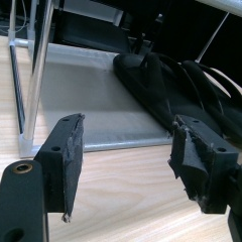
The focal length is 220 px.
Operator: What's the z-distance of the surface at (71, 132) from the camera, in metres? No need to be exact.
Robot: The camera is 0.09 m from the surface at (71, 132).
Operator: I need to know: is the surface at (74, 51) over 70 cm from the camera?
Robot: no
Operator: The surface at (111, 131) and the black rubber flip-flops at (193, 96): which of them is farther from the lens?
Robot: The black rubber flip-flops at (193, 96), it's more distant.
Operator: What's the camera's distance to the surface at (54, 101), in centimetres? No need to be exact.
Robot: The camera is 31 cm from the surface at (54, 101).
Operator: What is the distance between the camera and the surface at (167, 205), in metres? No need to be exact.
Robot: Looks like 0.25 m.
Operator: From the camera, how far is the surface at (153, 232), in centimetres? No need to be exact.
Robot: Looks like 22 cm.
